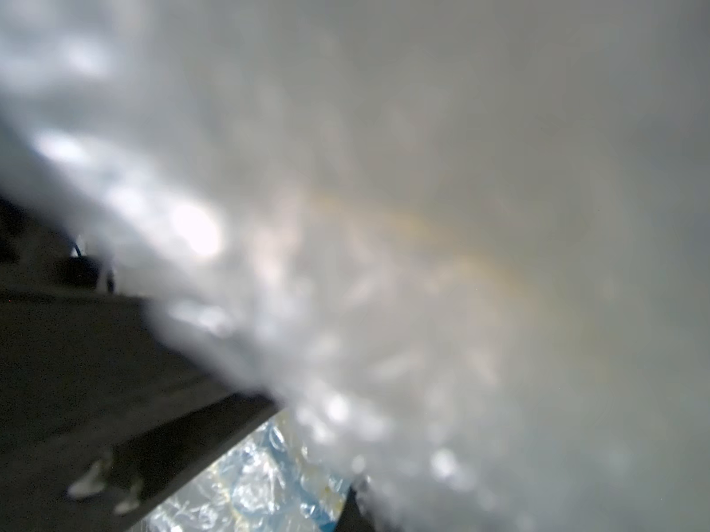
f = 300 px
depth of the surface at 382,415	11.3 cm
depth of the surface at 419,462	11.6 cm
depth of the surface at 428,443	6.6 cm
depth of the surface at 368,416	12.1 cm
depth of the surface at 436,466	6.5 cm
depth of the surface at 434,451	6.5 cm
